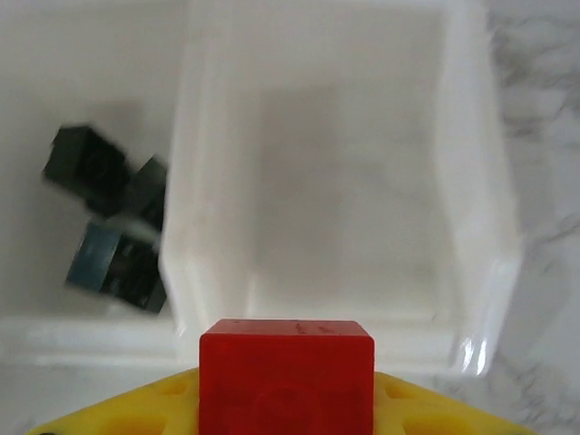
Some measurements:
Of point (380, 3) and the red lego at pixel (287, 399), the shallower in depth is the red lego at pixel (287, 399).
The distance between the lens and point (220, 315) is 6.8 in.
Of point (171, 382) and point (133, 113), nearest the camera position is point (171, 382).
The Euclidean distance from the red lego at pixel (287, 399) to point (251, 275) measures 6.5 in.
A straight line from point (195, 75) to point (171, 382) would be 5.6 in long.
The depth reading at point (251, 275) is 9.1 in.
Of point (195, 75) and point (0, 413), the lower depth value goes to point (195, 75).
